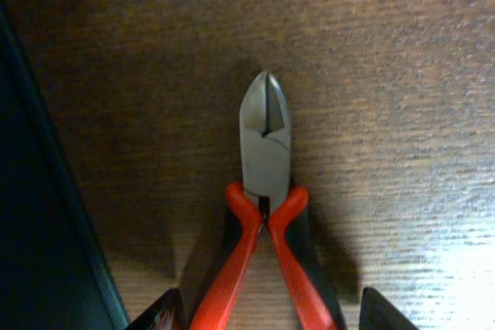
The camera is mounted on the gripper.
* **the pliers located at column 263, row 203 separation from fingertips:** 3.0 cm.
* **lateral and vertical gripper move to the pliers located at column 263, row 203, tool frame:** 0.3 cm left, then 2.8 cm up.
